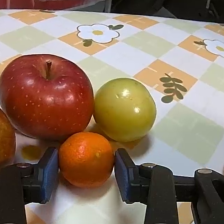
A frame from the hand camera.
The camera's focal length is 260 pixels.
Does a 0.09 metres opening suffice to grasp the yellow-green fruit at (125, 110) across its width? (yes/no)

Yes

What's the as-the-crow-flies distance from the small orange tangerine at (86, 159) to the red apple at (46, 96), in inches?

Around 1.8 inches

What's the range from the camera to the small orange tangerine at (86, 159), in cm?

Around 14.4 centimetres

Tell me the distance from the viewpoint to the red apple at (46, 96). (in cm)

Around 15.9 centimetres

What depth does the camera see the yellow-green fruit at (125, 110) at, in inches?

Around 6.9 inches

